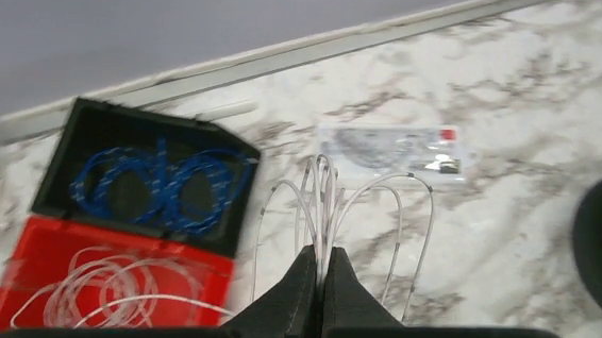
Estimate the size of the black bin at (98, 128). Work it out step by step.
True size ≈ 18.1 cm
Edges: (55, 152), (248, 196)
Apparent size = √((248 - 55)² + (196 - 152)²) = 198 px
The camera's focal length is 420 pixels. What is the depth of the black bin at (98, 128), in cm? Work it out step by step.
Distance from the camera = focal length × true size / apparent size = 420 × 18.1 / 198 = 38.4 cm
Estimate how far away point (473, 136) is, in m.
0.511
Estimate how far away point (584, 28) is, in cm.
57.0
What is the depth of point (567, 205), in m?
0.497
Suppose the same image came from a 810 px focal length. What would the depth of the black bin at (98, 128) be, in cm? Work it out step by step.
Distance from the camera = focal length × true size / apparent size = 810 × 18.1 / 198 = 74.0 cm
